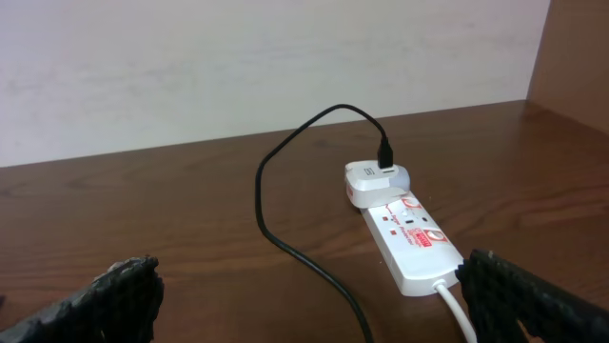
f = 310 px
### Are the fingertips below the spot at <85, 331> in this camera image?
no

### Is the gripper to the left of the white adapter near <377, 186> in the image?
yes

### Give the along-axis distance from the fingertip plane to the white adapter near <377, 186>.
22.5 cm

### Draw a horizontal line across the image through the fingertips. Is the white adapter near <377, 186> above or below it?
above

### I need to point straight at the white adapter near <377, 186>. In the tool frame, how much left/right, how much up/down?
8.0 cm to the right, then 8.3 cm down

